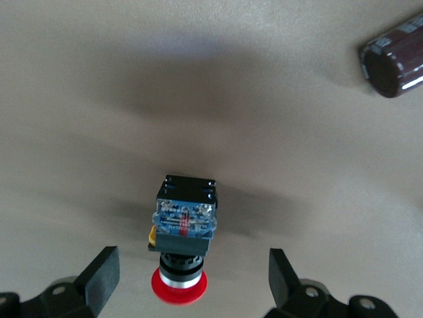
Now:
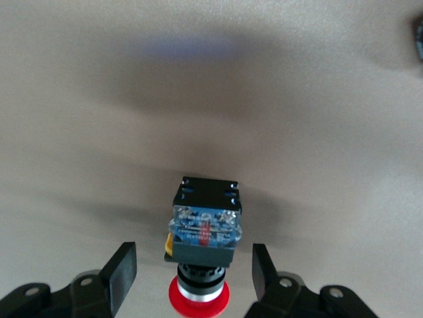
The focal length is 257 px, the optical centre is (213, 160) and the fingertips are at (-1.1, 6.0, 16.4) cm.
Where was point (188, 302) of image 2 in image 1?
[169, 289]
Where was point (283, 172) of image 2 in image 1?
[255, 171]
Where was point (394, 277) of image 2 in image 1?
[354, 267]
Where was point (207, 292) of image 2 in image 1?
[186, 279]
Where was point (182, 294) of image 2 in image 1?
[163, 282]
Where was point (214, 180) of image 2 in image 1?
[194, 178]
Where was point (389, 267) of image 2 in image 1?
[349, 258]
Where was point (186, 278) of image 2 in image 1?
[167, 266]
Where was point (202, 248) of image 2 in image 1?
[181, 238]
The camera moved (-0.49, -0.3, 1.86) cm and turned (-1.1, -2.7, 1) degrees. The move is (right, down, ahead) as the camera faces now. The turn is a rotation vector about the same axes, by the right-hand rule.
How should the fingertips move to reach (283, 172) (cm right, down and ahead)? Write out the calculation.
Same point in image 1: (255, 171)
Lens distortion: small
Corrected for the turn = (255, 171) rotated by (1.1, 2.7, -1) degrees = (268, 165)
Shift in x = 268 - 283 = -15 px
Pixels from centre = 268 - 213 = 55 px
Depth = (focal length * move right - pixels from centre * move ahead) / shift = (257 * (-0.49) - 55 * 1.86) / (-15) = (-125.93 - 102.3) / (-15) = -228.23 / (-15) = 15.2 cm
Right of the camera = (x - centre x) * depth / focal length = (283 - 213) * 15.2 / 257 = 4.1 cm
Down from the camera = (y - centre y) * depth / focal length = (172 - 160) * 15.2 / 257 = 0.7 cm
From the fingertips = (right, down, depth) - fingertips = (4.1, 0.7, 15.2) - (-1.1, 6.0, 16.4) = (5.2, -5.3, -1.2) cm
Between the fingers? no
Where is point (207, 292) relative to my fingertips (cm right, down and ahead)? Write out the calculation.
Same point in image 1: (186, 279)
Lens distortion: small
Corrected for the turn = (186, 279) rotated by (1.1, 2.7, -1) degrees = (200, 273)
Shift in y = 273 - 292 = -19 px
Pixels from centre = 273 - 160 = 113 px
Depth = (focal length * move down - pixels from centre * move ahead) / shift = (257 * (-0.3) - 113 * 1.86) / (-19) = (-77.1 - 210.18) / (-19) = -287.28 / (-19) = 15.1 cm
Right of the camera = (x - centre x) * depth / focal length = (207 - 213) * 15.1 / 257 = -0.4 cm
Down from the camera = (y - centre y) * depth / focal length = (292 - 160) * 15.1 / 257 = 7.8 cm
From the fingertips = (right, down, depth) - fingertips = (-0.4, 7.8, 15.1) - (-1.1, 6.0, 16.4) = (0.7, 1.8, -1.3) cm
Between the fingers? maybe
